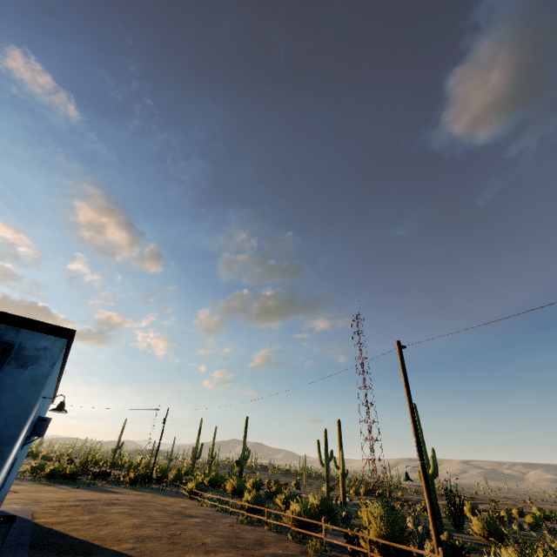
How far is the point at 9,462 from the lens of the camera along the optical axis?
269 inches

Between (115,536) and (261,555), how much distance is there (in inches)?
218

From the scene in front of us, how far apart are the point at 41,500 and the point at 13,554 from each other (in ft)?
44.5

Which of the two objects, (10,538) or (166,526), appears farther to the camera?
(166,526)

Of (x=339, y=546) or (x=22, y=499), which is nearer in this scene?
(x=339, y=546)

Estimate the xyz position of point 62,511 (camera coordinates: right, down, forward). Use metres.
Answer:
(-11.40, 12.27, 14.68)

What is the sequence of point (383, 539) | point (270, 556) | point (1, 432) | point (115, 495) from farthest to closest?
point (115, 495)
point (383, 539)
point (270, 556)
point (1, 432)

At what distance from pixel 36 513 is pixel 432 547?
1812 cm

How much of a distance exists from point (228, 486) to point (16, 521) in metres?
28.5

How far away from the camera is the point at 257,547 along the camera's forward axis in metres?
10.9

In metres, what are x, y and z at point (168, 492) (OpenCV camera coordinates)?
(-12.27, 23.82, 31.05)

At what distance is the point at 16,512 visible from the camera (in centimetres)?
1343

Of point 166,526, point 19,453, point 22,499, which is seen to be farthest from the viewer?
point 22,499

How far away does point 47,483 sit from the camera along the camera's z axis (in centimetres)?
2820

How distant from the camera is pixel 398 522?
543 inches

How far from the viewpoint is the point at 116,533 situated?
10875 mm

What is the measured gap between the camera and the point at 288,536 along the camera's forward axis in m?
13.0

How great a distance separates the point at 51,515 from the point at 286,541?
1134 centimetres

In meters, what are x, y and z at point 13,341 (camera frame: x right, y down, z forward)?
(-6.28, 1.50, 6.60)

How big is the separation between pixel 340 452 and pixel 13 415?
134ft

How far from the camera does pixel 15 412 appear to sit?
20.1 ft

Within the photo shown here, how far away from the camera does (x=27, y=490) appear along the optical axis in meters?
22.2

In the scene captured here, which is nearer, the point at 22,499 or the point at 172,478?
the point at 22,499
